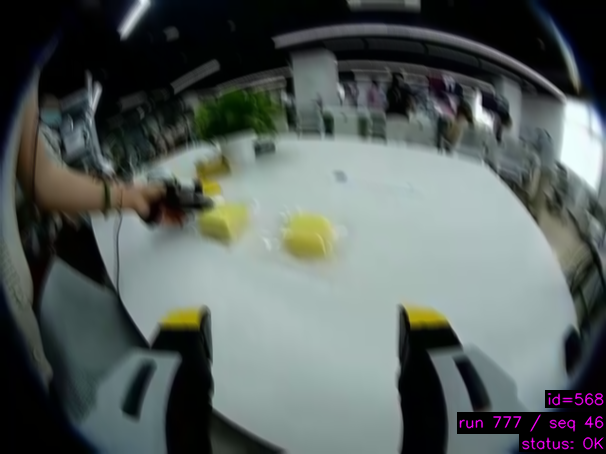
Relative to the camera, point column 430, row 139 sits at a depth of 248.3 cm.
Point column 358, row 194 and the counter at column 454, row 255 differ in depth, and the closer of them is the counter at column 454, row 255.
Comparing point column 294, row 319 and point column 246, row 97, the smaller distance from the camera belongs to point column 294, row 319.
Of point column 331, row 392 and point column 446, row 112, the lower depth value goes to point column 331, row 392.
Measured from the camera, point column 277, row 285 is 27.9 cm away.
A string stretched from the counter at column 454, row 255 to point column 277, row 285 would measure 30.7 cm.
